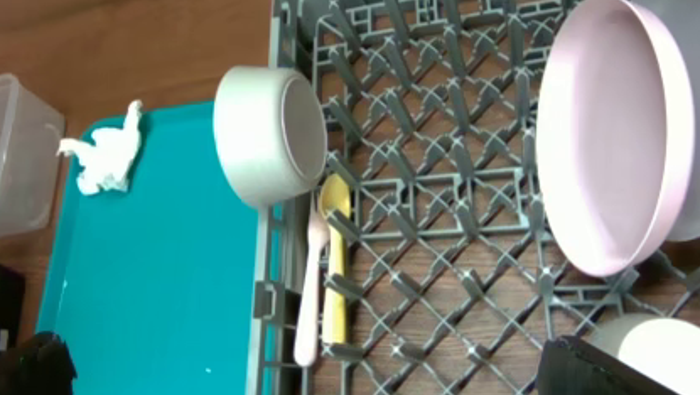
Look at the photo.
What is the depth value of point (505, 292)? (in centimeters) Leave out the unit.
47.4

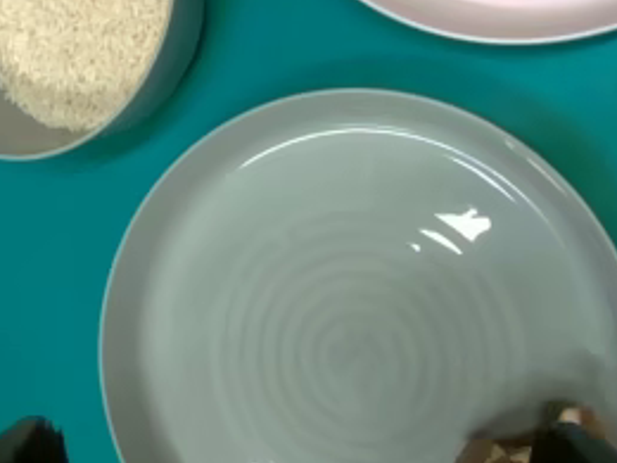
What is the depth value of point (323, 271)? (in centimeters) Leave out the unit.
27.8

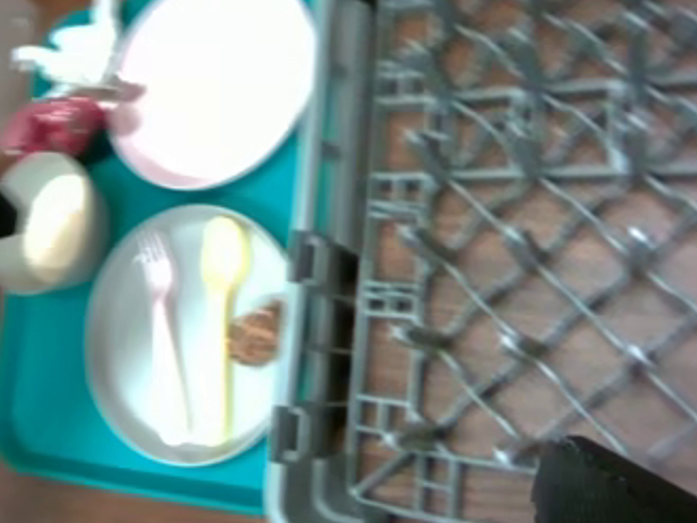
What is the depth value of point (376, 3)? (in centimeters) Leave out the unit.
46.8

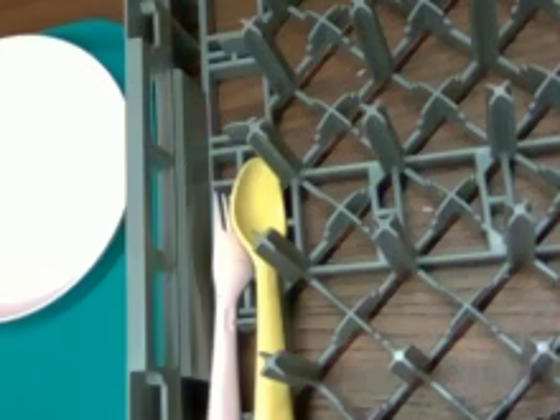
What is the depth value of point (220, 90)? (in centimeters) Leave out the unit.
48.2

